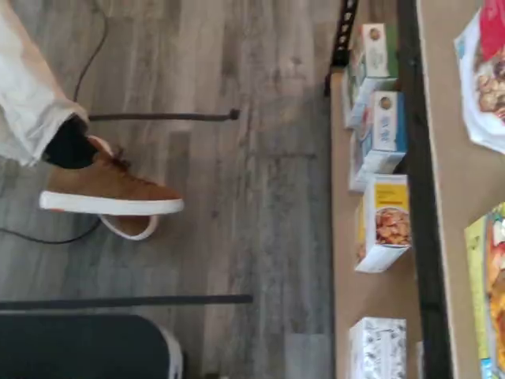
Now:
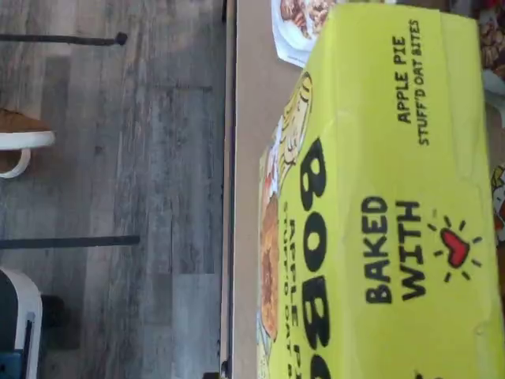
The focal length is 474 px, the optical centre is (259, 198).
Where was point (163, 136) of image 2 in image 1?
[272, 202]
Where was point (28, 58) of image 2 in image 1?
[154, 135]
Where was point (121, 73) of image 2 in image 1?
[234, 145]
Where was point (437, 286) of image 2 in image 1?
out of view
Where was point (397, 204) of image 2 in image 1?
out of view
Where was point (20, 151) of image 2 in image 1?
[150, 216]
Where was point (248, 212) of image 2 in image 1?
[459, 275]
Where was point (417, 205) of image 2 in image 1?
out of view
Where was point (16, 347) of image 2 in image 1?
out of view
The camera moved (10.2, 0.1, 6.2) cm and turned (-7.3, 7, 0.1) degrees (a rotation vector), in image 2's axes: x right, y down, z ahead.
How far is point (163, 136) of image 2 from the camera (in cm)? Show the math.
Match in image 1: (272, 202)
Lens distortion: small
Without the rotation = (272, 202) rotated by (7.3, -7, -0.1) degrees = (214, 141)
Disparity in x = 214 - 163 = 51 px
Pixels from centre = 214 - 259 = -45 px
Depth = (focal length * move right - pixels from centre * move ahead) / disparity = (474 * 10.2 - (-45) * 6.2) / 51 = (4834.8 - (-279)) / 51 = 5113.8 / 51 = 100.3 cm
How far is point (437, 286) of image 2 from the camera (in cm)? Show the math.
Match in image 1: out of view, so can't triangulate
Depth: about 12.5 cm
